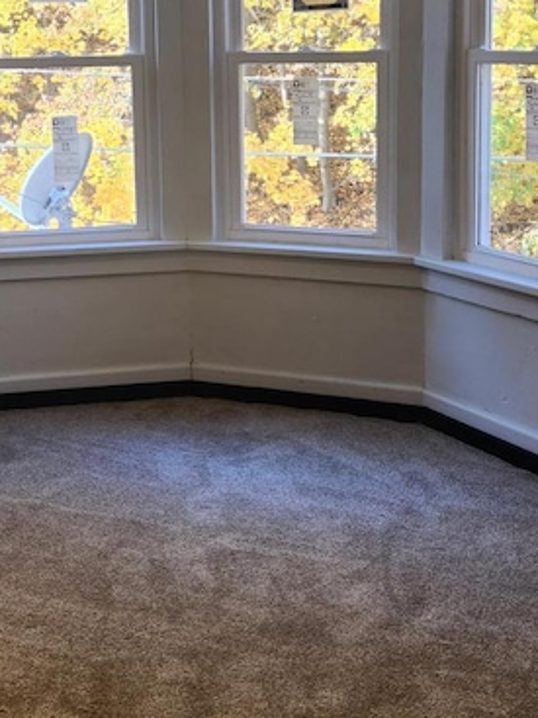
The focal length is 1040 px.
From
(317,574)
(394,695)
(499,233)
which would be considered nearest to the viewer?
(394,695)

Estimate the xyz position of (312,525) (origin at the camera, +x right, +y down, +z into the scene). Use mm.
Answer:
(129, 513, 3439)

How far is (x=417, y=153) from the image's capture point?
4034mm

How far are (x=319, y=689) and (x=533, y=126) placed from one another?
80.6 inches

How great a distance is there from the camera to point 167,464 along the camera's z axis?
389 cm

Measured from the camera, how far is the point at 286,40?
411cm

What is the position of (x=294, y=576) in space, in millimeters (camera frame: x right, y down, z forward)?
(66, 609, 3130)

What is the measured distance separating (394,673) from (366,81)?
2323mm

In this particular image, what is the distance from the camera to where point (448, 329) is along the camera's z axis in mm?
4098

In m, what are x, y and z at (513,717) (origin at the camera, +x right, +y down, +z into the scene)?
(0.54, 0.79, 2.55)

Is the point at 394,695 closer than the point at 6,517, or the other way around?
the point at 394,695

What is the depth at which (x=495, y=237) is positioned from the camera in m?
3.91

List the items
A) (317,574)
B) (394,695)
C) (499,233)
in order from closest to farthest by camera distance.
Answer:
(394,695), (317,574), (499,233)

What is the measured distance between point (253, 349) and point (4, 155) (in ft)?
4.40

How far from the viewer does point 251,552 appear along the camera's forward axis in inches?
128

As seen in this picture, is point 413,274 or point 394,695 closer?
point 394,695

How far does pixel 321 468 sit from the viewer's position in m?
3.88

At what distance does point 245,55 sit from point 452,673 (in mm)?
2527

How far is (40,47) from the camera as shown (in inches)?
161

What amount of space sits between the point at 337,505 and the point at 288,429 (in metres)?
0.72

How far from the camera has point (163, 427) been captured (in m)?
4.24

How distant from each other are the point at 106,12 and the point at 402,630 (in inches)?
105

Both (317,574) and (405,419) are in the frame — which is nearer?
(317,574)
